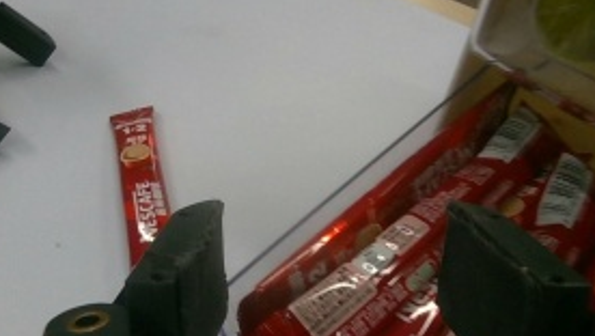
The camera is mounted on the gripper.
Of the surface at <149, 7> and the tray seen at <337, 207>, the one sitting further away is the surface at <149, 7>.
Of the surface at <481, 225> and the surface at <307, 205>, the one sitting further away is the surface at <307, 205>.
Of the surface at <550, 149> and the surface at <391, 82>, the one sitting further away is the surface at <391, 82>.
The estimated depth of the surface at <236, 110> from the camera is 30.3 cm.
